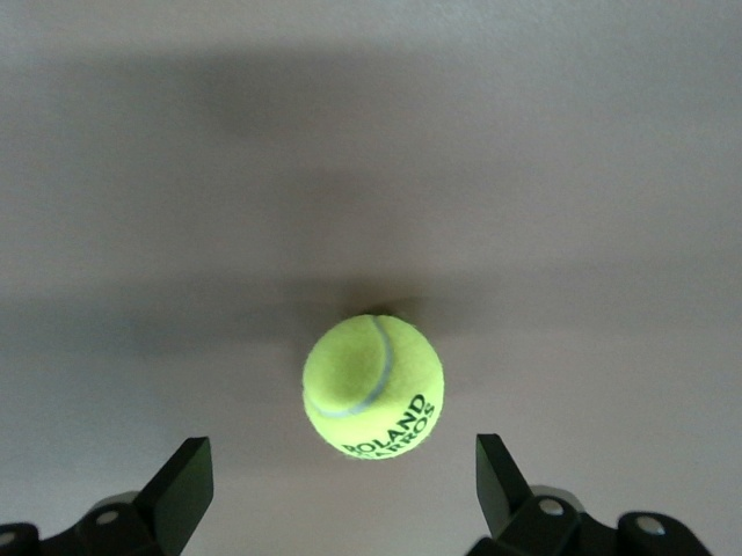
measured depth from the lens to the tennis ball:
0.19 meters
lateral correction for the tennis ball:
0.01 meters right
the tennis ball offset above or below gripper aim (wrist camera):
0.02 meters up
